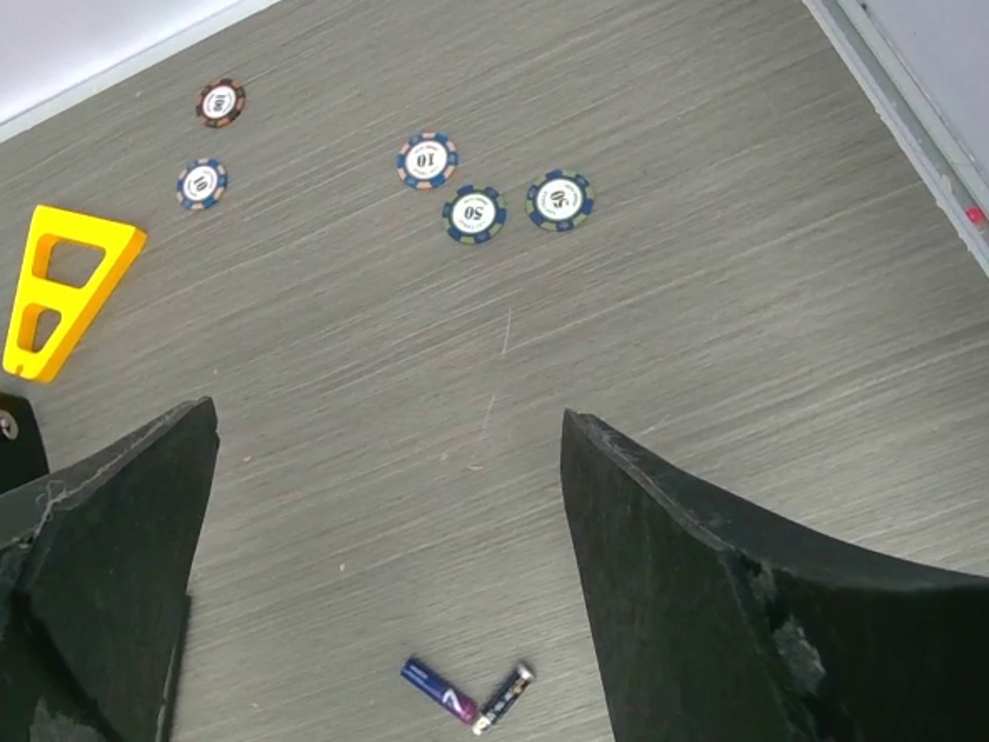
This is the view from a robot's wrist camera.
Report the distance the batteries located at (439, 691) lies ahead of the fingertips along the gripper's heading.
Counting only the direction the gripper points, the batteries located at (439, 691) is ahead of the jaw tips by 0.017 m.
Side offset from my fingertips to the batteries located at (439, 691)?
For the fingers to line up with the batteries located at (439, 691), the hand should shift 0.024 m to the right.
